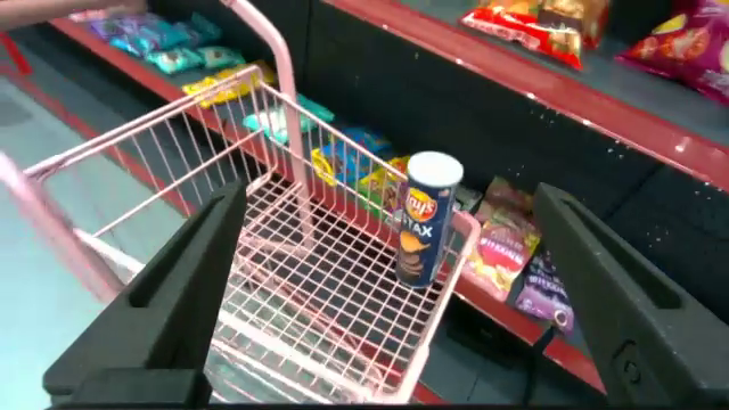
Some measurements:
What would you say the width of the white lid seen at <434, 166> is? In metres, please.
Roughly 0.068 m
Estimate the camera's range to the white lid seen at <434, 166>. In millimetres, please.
Roughly 468 mm
